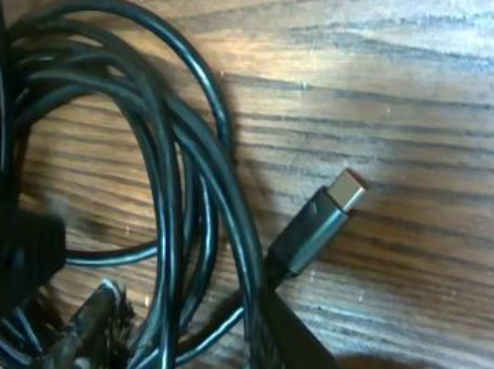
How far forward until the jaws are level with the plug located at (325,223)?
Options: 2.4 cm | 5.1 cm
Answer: 2.4 cm
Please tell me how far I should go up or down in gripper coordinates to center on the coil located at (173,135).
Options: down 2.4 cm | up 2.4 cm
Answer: up 2.4 cm
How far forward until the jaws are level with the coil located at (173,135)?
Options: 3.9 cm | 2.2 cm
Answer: 3.9 cm
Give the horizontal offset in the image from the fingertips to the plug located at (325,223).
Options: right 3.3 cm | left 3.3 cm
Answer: right 3.3 cm
